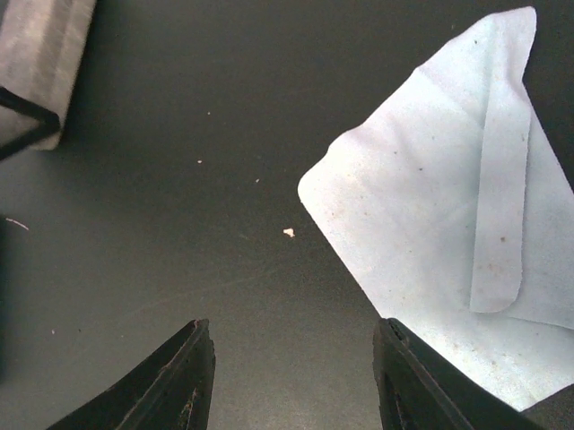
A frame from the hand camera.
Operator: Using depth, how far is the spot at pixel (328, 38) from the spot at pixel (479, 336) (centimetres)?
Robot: 16.6
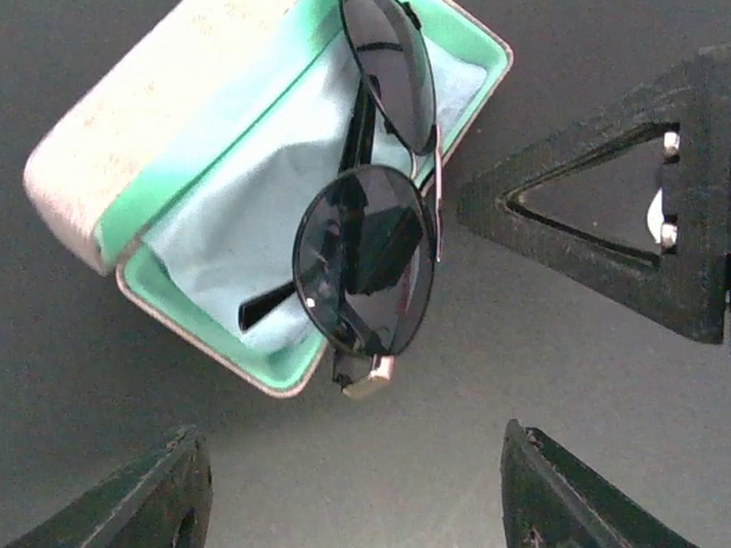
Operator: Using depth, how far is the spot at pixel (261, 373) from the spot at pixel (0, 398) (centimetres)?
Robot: 7.6
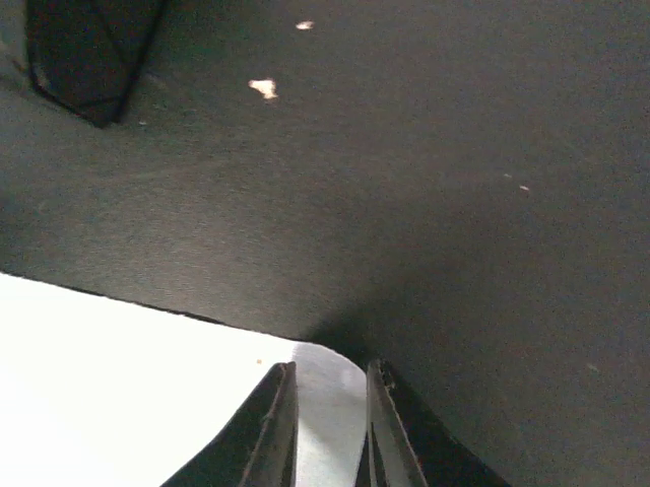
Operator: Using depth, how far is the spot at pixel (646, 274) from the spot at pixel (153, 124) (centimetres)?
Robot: 12.5
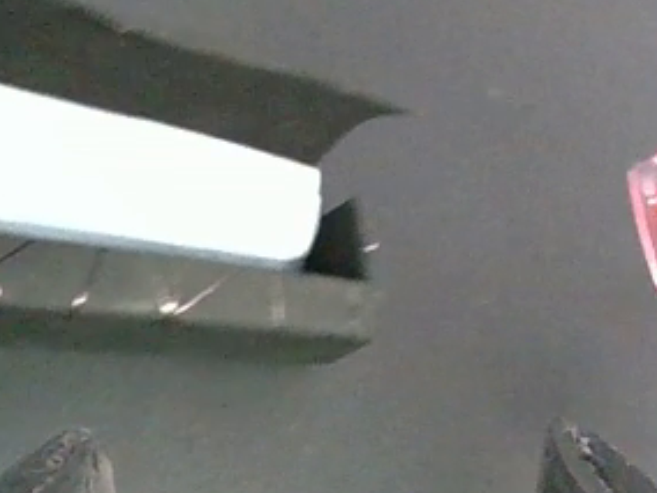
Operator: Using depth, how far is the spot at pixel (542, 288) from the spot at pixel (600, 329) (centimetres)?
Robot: 4.3
